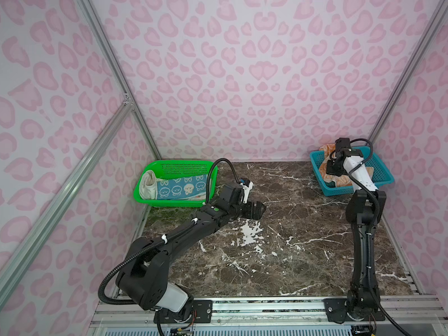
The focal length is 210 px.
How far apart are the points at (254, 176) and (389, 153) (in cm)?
68.7
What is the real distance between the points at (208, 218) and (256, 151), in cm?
70.8
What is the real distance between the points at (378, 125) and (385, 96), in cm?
14.6
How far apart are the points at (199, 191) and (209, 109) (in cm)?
40.7
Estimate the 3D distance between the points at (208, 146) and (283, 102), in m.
0.474
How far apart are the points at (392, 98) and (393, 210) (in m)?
0.523
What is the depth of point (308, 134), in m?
1.135
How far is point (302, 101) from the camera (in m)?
0.992
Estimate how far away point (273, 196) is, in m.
1.072
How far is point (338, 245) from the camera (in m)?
0.905
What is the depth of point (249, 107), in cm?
101.4
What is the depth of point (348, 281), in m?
0.817
